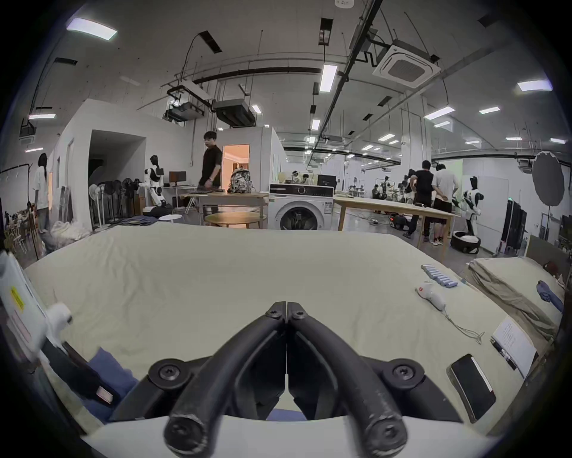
Depth ordering question: the spot at pixel column 270, row 90 in front of the spot at pixel column 208, row 338 relative to the camera? Reply YES or NO.
Answer: NO.
When you look at this photo, can you tell me which of the two, the spot at pixel column 394, row 108 or the spot at pixel column 394, row 310, is positioned farther away from the camera that took it?
Answer: That's the spot at pixel column 394, row 108.
Range to the spot at pixel column 361, row 193? Give it in feet.
Answer: The depth is 24.1 feet.
